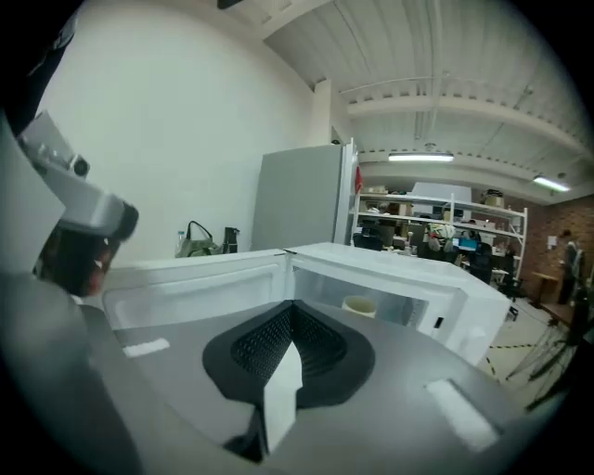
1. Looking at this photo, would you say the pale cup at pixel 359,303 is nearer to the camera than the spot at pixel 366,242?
Yes
